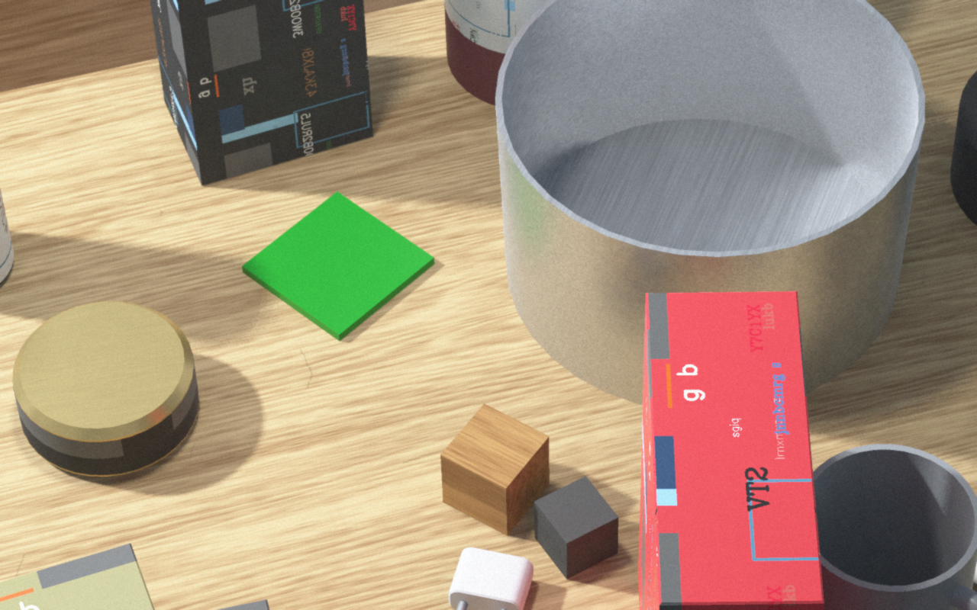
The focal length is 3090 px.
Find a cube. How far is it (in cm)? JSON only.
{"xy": [495, 469], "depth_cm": 140.1}
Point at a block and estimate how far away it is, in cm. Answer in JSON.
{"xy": [576, 527], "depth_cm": 138.9}
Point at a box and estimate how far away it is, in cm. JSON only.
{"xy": [727, 456], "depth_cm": 119.7}
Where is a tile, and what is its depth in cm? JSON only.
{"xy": [338, 265], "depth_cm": 152.5}
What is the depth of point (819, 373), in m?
1.466
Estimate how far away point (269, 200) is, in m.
1.561
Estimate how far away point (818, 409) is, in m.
1.466
